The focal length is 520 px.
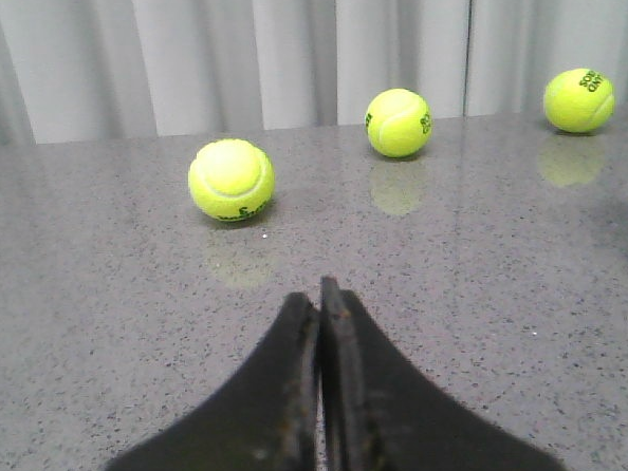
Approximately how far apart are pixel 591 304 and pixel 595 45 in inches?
17.43

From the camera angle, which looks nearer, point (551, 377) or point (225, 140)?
point (551, 377)

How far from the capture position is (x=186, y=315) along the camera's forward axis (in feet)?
1.101

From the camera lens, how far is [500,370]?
271 millimetres

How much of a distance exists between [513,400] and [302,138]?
43.6 centimetres

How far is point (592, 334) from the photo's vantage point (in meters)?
0.288

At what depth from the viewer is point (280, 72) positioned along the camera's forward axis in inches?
24.69

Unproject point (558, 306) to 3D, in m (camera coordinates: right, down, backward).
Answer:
(0.145, 0.042, -0.311)

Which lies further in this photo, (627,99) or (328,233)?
(627,99)

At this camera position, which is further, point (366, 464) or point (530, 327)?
point (530, 327)

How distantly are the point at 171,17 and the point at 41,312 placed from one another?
39.8cm

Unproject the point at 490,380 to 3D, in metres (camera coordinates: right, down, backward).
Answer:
(0.088, 0.073, -0.265)

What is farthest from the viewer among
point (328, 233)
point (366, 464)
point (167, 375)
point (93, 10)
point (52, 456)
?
point (93, 10)

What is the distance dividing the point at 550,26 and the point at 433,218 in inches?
14.23

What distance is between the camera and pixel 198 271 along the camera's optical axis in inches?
14.96

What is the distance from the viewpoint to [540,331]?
29.3 cm

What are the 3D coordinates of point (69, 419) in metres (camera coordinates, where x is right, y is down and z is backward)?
(-0.122, 0.092, -0.268)

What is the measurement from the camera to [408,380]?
8.1 cm

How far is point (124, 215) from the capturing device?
18.74 inches

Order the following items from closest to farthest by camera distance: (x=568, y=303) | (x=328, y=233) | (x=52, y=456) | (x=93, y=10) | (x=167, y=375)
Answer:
(x=52, y=456) → (x=167, y=375) → (x=568, y=303) → (x=328, y=233) → (x=93, y=10)

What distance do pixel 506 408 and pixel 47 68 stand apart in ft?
2.104

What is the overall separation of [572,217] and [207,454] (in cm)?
40.6

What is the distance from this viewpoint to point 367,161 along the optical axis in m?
0.546
